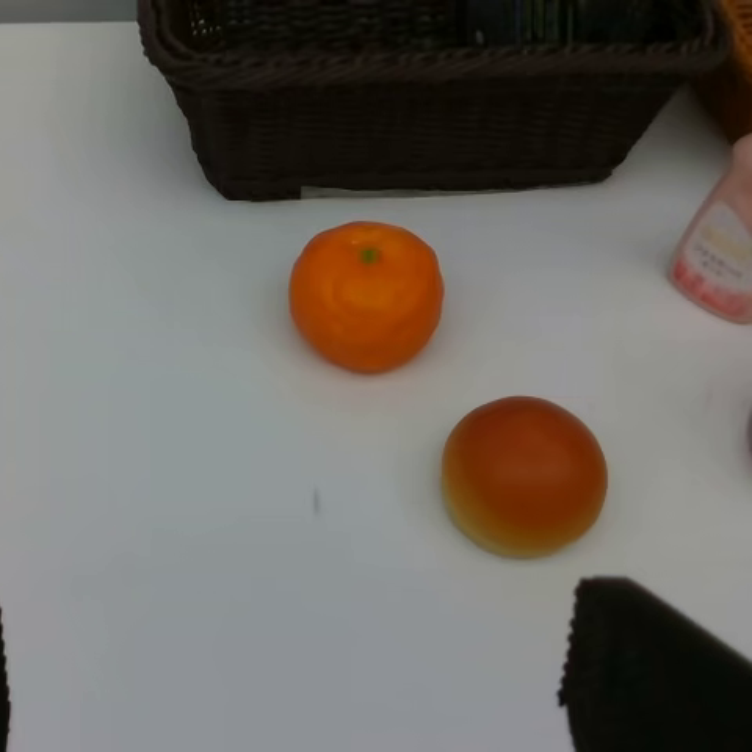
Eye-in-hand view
Along the image's horizontal axis, which side of the jaws does the red-orange fruit at (525, 475) fall on?

Right.

Is the end effector's horizontal position to the left of the pink bottle? (yes/no)

Yes.

In terms of the image's left and right, which way does the tangerine go to reach the pink bottle?

Right.

If the gripper travels 500 millimeters the way it's pointing, do its fingertips pass the point level with the red-orange fruit at (525, 475)? (yes/no)

Yes.

Considering only the vertical axis of the image, is the tangerine down or up from the red-orange fruit at (525, 475)?

Up.

